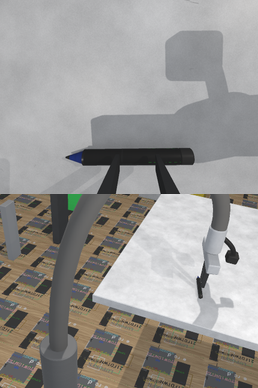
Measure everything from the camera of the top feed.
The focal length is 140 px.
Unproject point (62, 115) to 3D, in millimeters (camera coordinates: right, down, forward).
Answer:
(-59, 16, 125)

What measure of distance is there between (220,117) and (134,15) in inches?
4.26

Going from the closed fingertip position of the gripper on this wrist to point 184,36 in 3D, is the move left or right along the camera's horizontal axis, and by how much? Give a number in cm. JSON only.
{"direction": "right", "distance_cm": 3.7}

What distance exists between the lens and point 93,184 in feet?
0.431

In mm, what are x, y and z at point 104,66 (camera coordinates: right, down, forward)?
(-21, -25, 118)

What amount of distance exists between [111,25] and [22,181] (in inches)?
6.45

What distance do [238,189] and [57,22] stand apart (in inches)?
8.22

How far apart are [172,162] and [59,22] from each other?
143 mm

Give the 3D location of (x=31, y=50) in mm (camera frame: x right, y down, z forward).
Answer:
(-81, -39, 119)

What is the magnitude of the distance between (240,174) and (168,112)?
0.083m

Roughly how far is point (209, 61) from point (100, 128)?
10.5cm

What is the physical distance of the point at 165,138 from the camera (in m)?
0.122

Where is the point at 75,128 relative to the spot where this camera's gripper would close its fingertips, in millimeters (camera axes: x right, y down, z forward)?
(-54, -20, 20)

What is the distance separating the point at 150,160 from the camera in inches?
4.39

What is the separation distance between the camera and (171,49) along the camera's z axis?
11.3cm

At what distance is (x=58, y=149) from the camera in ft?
0.423

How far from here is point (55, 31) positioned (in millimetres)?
116

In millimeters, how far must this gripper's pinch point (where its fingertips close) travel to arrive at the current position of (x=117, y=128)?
32

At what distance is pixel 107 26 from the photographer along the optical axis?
11.3 cm

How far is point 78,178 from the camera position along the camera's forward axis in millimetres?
131

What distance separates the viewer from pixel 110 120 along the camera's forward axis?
0.403 feet
